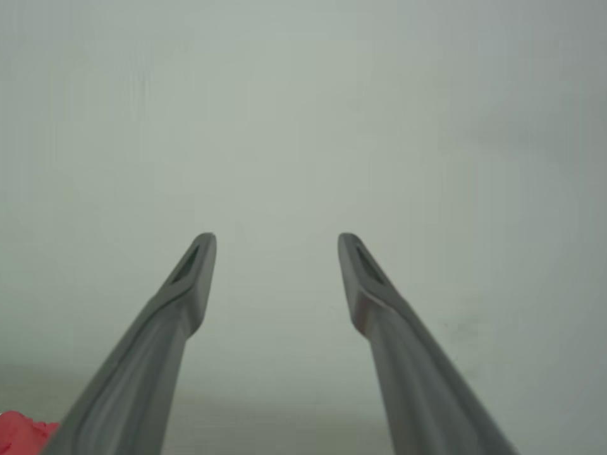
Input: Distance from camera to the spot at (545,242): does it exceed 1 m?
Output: no
